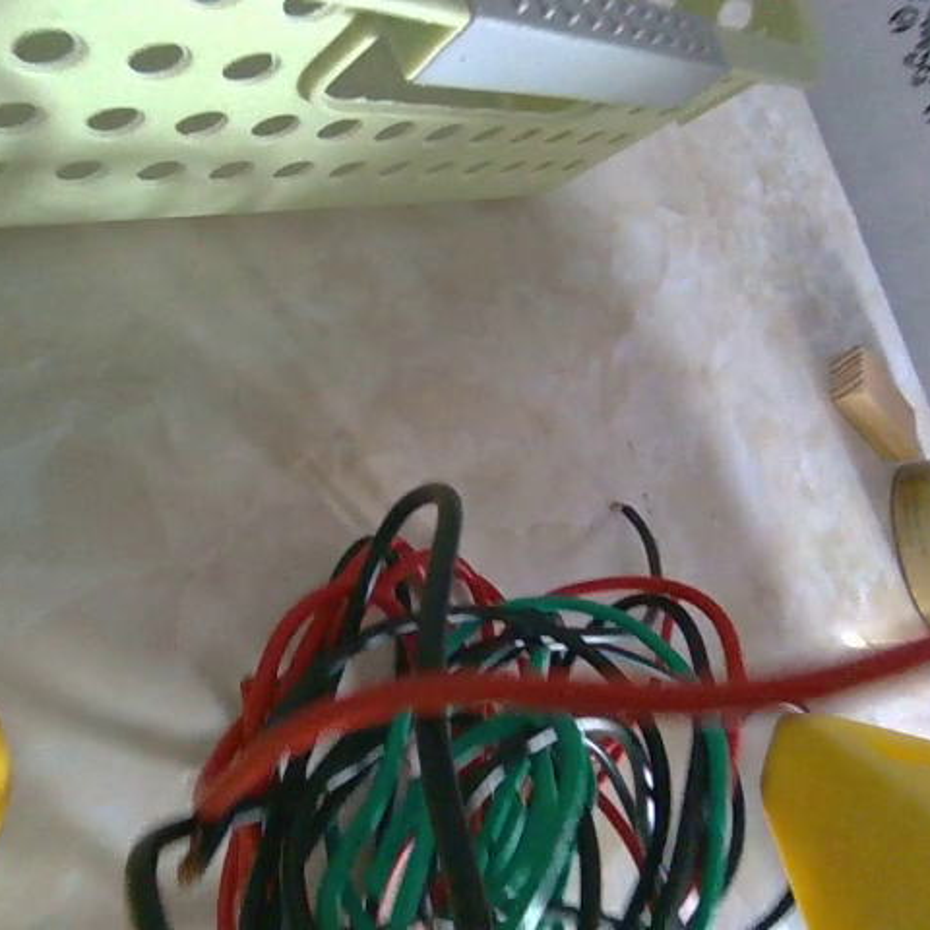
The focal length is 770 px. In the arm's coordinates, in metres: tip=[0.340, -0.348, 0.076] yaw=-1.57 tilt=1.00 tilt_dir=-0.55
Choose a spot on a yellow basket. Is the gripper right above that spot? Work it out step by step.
Yellow basket: pixel (45, 111)
Spot straight below the gripper: (180, 746)
Offset right in the image ≈ -0.049 m
Offset up in the image ≈ 0.080 m
Image right, in the arm's axes = (cos(yaw), sin(yaw)) = (cos(-1.57), sin(-1.57)) = (0.001, -1.000)
Image up, in the arm's axes = (-sin(yaw), cos(yaw)) = (1.000, 0.001)
Move = offset right · image right + offset up · image up = -0.049 · (0.001, -1.000) + 0.080 · (1.000, 0.001) = (0.080, 0.049) m
New position = tip + move = (0.340, -0.348) + (0.080, 0.049) = (0.420, -0.299) m
Length of the move = √(0.080² + 0.049²) = 0.094 m
Lined up (within 0.02 m)? 0.094 ≥ 0.02, so no
